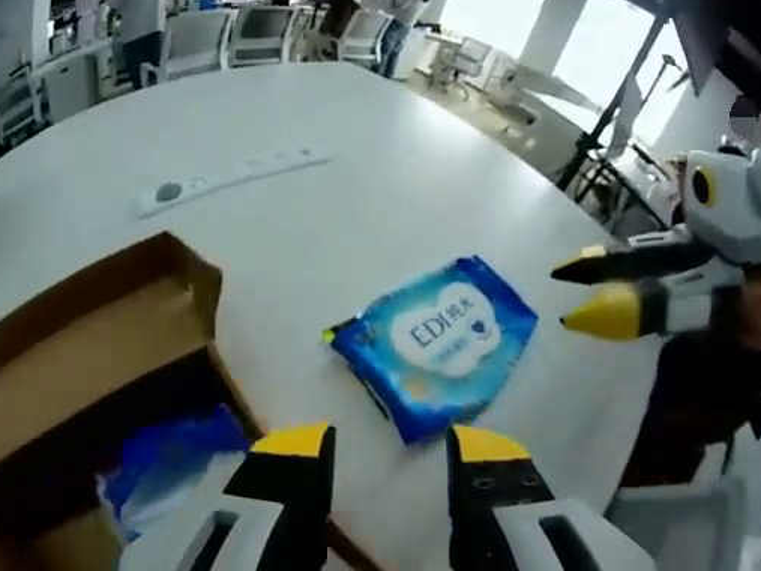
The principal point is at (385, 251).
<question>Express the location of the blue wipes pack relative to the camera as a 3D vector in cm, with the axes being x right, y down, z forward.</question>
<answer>3.2, 5.5, 24.3</answer>
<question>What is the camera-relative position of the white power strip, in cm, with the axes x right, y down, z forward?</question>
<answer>-28.3, -11.0, 32.5</answer>
